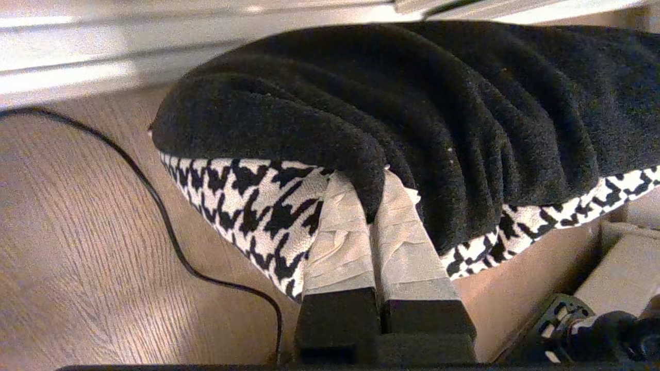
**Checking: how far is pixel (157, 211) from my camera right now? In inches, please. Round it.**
20

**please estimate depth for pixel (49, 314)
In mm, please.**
443

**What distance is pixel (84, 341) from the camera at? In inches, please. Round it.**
19

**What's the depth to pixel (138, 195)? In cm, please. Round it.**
50

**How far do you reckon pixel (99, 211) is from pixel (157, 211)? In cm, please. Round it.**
8

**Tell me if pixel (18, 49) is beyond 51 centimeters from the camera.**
No.

